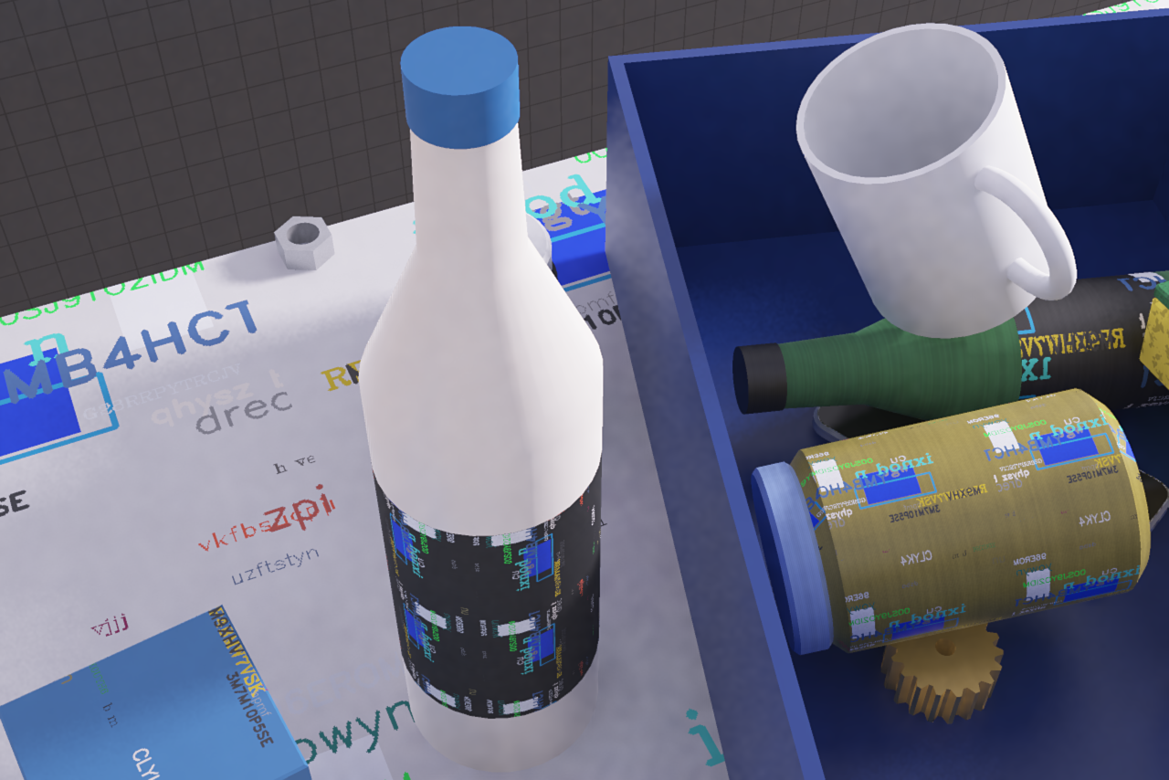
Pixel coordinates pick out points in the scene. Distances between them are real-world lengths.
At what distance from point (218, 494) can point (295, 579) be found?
0.200ft

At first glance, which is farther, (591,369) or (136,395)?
(136,395)

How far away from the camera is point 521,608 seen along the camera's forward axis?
20.00 inches

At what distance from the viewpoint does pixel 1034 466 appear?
55.1cm

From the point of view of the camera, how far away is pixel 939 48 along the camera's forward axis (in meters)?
0.61

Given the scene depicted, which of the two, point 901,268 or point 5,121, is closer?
point 901,268

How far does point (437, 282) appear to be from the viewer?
42.9cm

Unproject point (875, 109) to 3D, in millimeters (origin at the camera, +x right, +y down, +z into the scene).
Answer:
(123, -118, 643)

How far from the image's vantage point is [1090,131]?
76.8 centimetres

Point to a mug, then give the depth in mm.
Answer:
(948,209), 583 mm

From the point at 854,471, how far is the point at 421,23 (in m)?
0.52

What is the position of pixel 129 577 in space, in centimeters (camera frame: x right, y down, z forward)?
(-19.3, 8.0, 64.8)

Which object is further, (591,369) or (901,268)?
(901,268)

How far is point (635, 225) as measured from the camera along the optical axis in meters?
0.67

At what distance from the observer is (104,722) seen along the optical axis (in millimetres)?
454

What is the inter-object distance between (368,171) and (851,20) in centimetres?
37.2

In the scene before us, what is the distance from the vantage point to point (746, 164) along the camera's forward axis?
0.75 metres

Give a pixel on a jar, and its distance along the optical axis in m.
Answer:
(952, 523), 0.548 m

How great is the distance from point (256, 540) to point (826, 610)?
0.834ft
